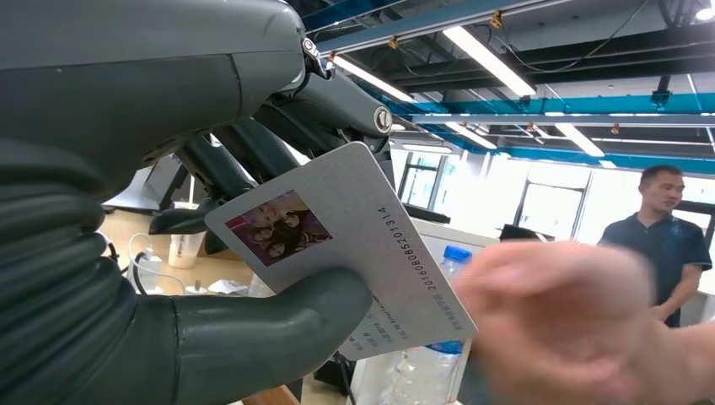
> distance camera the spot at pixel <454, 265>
14.9 inches
